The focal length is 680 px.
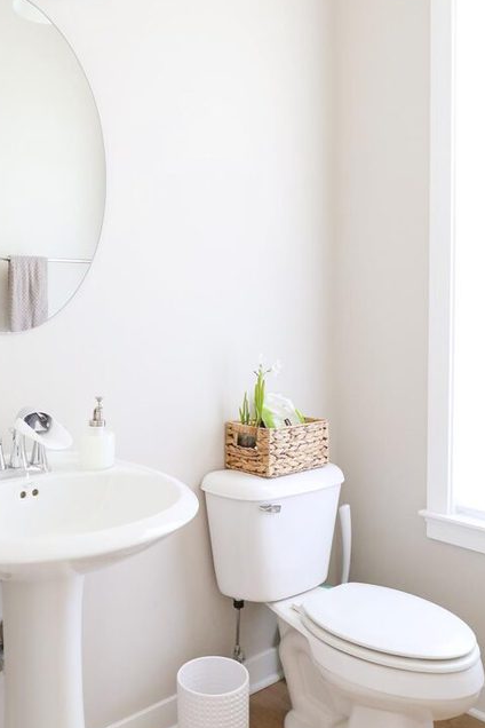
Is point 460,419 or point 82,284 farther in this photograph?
point 460,419

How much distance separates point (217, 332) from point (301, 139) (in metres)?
0.76

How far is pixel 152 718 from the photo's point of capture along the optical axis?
1.89m

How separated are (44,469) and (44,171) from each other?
712 millimetres

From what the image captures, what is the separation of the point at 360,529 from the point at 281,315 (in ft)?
2.67

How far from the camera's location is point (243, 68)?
2.08 meters

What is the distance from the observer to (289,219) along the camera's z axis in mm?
2256

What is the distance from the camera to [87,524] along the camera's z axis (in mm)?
1495

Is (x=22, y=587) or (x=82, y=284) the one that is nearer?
(x=22, y=587)

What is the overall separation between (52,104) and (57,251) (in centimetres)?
35

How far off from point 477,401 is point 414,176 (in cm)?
73

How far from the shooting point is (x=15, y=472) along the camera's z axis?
1456mm

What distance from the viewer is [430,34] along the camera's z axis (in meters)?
2.10

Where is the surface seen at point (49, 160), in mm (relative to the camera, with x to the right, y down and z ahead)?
(-467, -491, 1623)

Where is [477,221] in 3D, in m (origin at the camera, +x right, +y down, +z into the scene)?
(0.70, -0.43, 2.08)

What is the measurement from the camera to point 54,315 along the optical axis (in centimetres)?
163

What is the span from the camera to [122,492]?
1506 mm

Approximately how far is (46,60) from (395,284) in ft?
4.11

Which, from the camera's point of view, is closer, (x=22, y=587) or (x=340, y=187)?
(x=22, y=587)

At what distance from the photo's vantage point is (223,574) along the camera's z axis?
77.6 inches

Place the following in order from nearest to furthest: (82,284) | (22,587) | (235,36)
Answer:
(22,587)
(82,284)
(235,36)

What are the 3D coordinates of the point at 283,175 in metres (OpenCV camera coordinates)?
(0.13, -0.61, 2.22)

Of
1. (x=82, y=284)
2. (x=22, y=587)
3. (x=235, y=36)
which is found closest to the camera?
(x=22, y=587)
